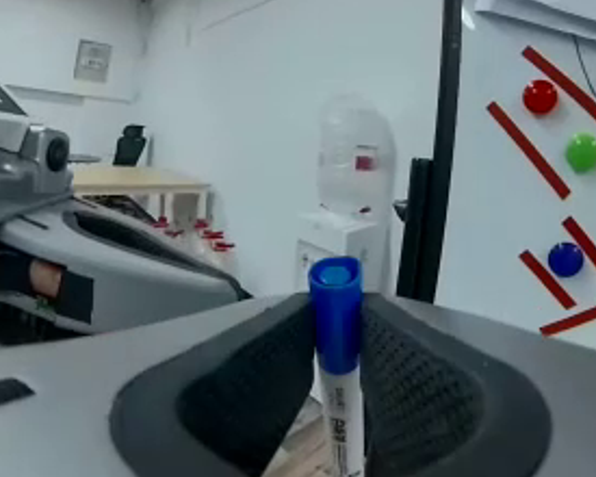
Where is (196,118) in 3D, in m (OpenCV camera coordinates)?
(-0.946, -1.036, 2.778)

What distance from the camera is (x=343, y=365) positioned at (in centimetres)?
12.9

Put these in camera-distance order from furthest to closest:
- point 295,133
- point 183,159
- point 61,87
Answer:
point 61,87
point 183,159
point 295,133

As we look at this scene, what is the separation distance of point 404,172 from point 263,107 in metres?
1.124

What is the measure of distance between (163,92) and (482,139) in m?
3.867

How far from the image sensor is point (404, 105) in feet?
4.178

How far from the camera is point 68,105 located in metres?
3.684

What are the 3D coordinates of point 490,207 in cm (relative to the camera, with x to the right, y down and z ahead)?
(17.3, -2.0, 26.7)

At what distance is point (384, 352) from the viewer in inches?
4.20

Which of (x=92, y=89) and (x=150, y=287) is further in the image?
(x=92, y=89)

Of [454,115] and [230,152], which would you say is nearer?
[454,115]

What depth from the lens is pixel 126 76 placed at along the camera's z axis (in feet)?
12.748

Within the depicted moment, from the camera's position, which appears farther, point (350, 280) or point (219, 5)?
point (219, 5)

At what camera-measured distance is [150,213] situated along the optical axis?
12.706ft

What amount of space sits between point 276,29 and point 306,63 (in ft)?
1.448

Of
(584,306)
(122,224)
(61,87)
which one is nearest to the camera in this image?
(122,224)

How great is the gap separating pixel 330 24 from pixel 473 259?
1672 mm

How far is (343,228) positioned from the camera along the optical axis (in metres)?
1.297

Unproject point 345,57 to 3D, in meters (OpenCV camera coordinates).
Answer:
(0.231, -0.902, 1.458)

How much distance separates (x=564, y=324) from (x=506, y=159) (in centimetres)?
15.5

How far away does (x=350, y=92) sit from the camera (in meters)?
1.476

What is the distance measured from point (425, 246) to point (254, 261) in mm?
2000

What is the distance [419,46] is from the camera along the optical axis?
1.156 m
